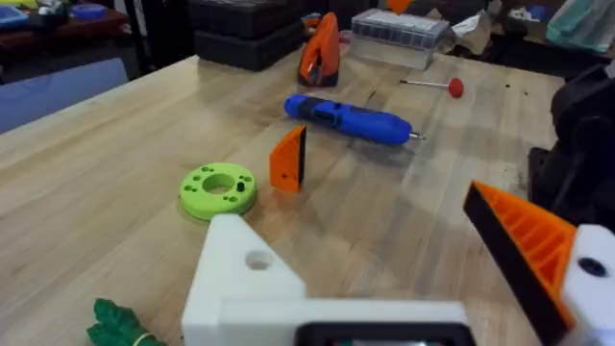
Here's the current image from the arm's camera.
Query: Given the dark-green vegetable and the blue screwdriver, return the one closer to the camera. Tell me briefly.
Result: The dark-green vegetable, by the look of it.
